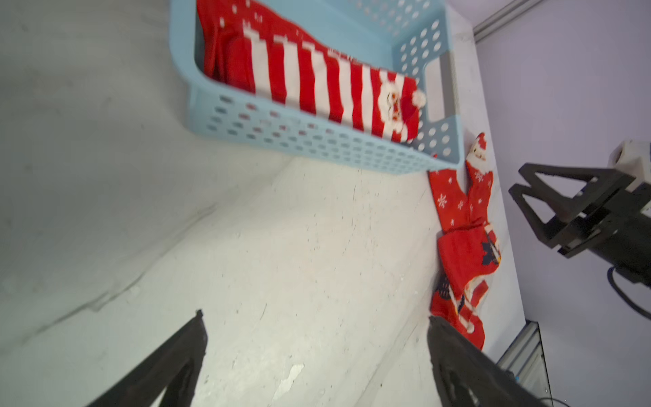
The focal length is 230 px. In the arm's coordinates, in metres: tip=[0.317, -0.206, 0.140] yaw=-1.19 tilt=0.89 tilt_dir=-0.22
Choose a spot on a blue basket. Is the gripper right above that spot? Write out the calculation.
Blue basket: at (394, 34)
Going straight down, the gripper lands at: (240, 293)
Gap right in the picture ≈ 0.183 m
Gap up in the picture ≈ 0.319 m
Picture right, in the arm's axes = (cos(yaw), sin(yaw)) = (cos(-1.19), sin(-1.19)) = (0.372, -0.928)
Picture up, in the arm's axes = (-sin(yaw), cos(yaw)) = (0.928, 0.372)
Move = gap right × picture right + gap up × picture up = 0.183 × (0.372, -0.928) + 0.319 × (0.928, 0.372) = (0.364, -0.051) m
Goal = tip + move = (0.317, -0.206) + (0.364, -0.051) = (0.681, -0.257) m
Length of the move = √(0.364² + (-0.051)²) = 0.368 m
Lined up (within 0.02 m)? 0.368 ≥ 0.02, so no
